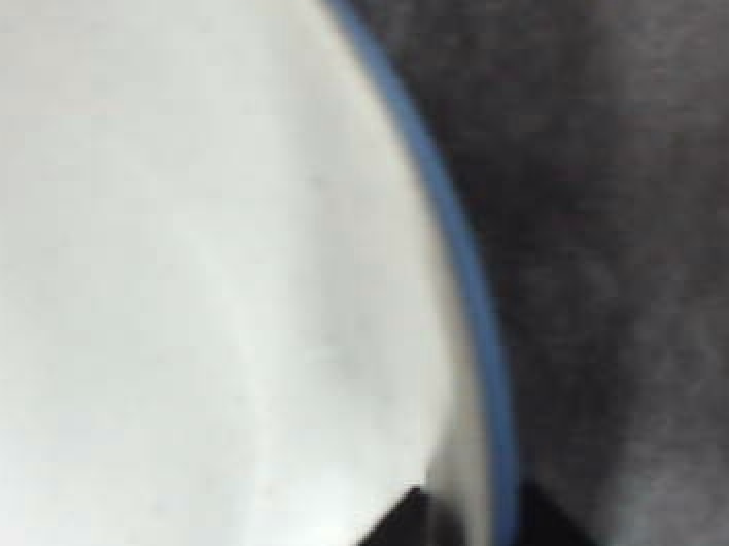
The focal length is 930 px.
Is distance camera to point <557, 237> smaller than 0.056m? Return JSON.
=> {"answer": false}
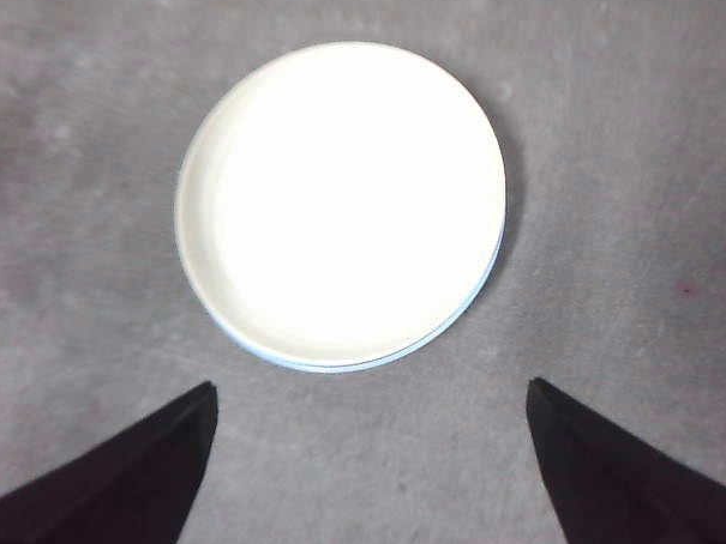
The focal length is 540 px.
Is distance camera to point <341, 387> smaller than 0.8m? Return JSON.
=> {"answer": true}
